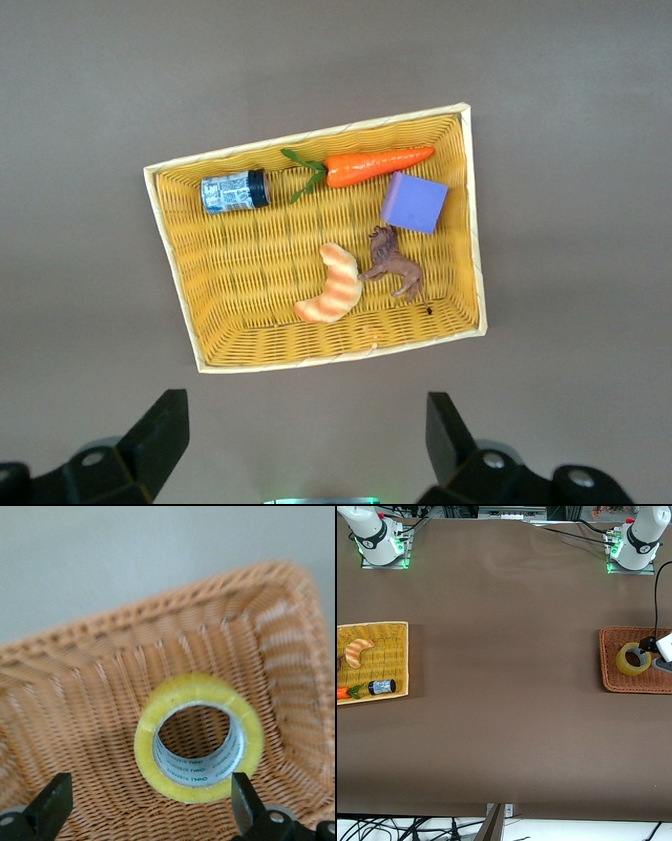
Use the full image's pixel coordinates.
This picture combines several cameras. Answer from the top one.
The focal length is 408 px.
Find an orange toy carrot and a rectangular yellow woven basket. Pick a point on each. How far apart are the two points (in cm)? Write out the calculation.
Orange toy carrot: pixel (378, 164), depth ≈ 50.9 cm
Rectangular yellow woven basket: pixel (180, 253), depth ≈ 51.9 cm
Gap in the image plane ≈ 27.7 cm
Depth gap = 51.9 - 50.9 = 1.0 cm
Total distance = √(gap in the image plane² + depth gap²) = √(27.7² + 1.0²) = 27.7 cm
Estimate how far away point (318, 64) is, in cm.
51.3
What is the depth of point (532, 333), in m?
0.595
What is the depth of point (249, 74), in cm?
51.6
